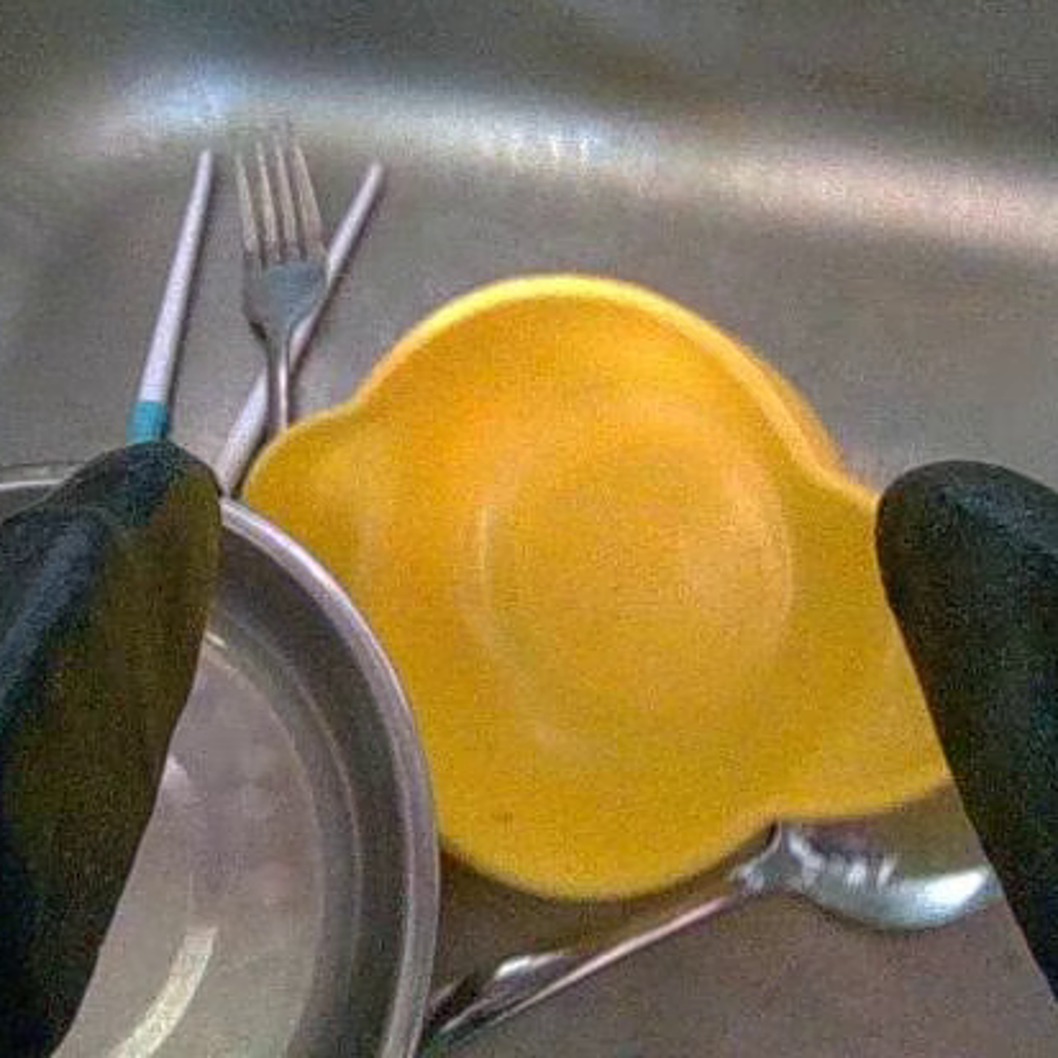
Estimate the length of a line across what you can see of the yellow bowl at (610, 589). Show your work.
Physical size ≈ 10.3 cm
Edge pixels: (447, 307), (752, 832)
Apparent size = √((752 - 447)² + (832 - 307)²) = 607 px
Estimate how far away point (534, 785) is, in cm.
18.6
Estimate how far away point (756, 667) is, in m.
0.185
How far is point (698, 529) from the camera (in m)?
0.196
